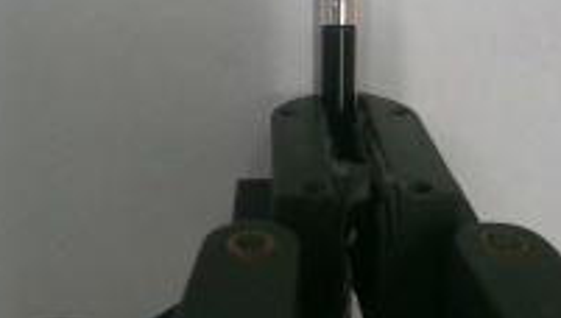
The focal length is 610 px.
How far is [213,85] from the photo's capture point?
105 millimetres

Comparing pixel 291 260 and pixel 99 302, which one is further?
pixel 99 302

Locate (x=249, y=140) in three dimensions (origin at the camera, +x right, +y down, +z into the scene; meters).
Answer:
(-0.005, -0.003, 0.107)

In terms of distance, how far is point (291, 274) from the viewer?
0.223 feet

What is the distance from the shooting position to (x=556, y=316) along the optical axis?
0.201 ft

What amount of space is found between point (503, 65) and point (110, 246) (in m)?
0.077

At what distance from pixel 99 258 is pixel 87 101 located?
28mm

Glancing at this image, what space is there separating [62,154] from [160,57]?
0.024m

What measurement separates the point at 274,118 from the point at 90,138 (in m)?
0.033

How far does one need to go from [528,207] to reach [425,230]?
44mm

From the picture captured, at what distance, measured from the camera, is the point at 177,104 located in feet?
0.347

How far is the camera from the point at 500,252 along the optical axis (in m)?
0.071

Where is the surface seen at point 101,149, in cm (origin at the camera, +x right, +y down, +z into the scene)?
(-3.1, -0.2, 10.7)

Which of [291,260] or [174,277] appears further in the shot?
[174,277]

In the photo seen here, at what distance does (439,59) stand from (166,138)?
50 mm

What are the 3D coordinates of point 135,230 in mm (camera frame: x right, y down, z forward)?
(-26, 13, 109)

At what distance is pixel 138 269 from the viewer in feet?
0.363

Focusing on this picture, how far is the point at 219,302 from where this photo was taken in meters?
0.064

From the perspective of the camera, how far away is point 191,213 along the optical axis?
4.30 inches

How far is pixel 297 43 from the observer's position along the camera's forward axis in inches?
4.11

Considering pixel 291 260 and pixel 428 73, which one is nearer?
pixel 291 260
